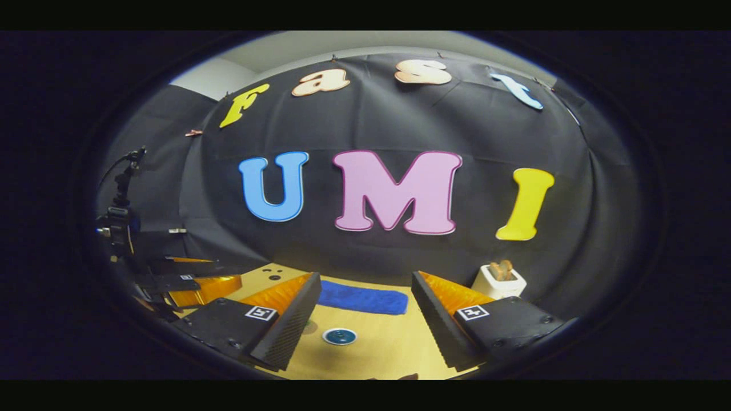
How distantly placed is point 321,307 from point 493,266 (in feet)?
2.132

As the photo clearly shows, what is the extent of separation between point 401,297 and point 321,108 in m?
0.855

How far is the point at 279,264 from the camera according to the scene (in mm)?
713

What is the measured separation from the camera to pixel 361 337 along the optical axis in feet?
1.279

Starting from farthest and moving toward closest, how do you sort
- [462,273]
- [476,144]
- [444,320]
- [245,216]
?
[245,216] > [462,273] > [476,144] > [444,320]

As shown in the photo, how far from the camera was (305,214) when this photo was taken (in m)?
0.586

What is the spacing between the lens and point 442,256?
533 mm

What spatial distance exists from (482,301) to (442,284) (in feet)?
0.134

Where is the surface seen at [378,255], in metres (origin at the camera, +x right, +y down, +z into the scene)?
(0.044, 0.139, 0.579)

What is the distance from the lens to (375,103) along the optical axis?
16.86 inches

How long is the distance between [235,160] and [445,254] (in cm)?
97.1

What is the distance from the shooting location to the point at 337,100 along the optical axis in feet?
1.469

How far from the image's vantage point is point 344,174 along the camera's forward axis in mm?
512

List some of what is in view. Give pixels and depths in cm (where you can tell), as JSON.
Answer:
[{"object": "table", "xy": [394, 348]}, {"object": "teacup", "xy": [338, 336], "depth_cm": 37.2}]

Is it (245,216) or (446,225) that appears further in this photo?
(245,216)

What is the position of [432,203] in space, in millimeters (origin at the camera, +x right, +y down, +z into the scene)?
(195, -53, 485)

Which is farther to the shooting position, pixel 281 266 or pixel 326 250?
pixel 281 266

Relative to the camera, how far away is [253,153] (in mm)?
560
